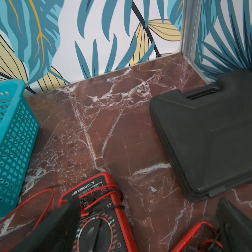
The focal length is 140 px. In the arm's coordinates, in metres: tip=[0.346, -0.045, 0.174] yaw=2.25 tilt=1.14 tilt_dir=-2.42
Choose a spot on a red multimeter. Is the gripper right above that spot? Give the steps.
Red multimeter: pixel (94, 234)
Spot straight below the gripper: (157, 229)
Gap right in the picture ≈ -0.083 m
Gap up in the picture ≈ -0.009 m
Picture right, in the arm's axes = (cos(yaw), sin(yaw)) = (cos(2.25), sin(2.25)) = (-0.628, 0.778)
Picture up, in the arm's axes = (-sin(yaw), cos(yaw)) = (-0.778, -0.628)
Move = gap right · picture right + gap up · picture up = -0.083 · (-0.628, 0.778) + (-0.009) · (-0.778, -0.628) = (0.059, -0.059) m
Target = tip + move = (0.346, -0.045) + (0.059, -0.059) = (0.405, -0.104) m
Length of the move = √(0.059² + (-0.059)²) = 0.083 m
Lined up (within 0.02 m)? 0.083 ≥ 0.02, so no
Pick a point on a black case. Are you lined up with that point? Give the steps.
Black case: pixel (236, 134)
Spot straight below the gripper: (157, 229)
Gap right in the picture ≈ 0.132 m
Gap up in the picture ≈ 0.108 m
Picture right, in the arm's axes = (cos(yaw), sin(yaw)) = (cos(2.25), sin(2.25)) = (-0.628, 0.778)
Picture up, in the arm's axes = (-sin(yaw), cos(yaw)) = (-0.778, -0.628)
Move = gap right · picture right + gap up · picture up = 0.132 · (-0.628, 0.778) + 0.108 · (-0.778, -0.628) = (-0.167, 0.035) m
Target = tip + move = (0.346, -0.045) + (-0.167, 0.035) = (0.179, -0.010) m
Length of the move = √((-0.167)² + 0.035²) = 0.171 m
Lined up (within 0.02 m)? 0.171 ≥ 0.02, so no
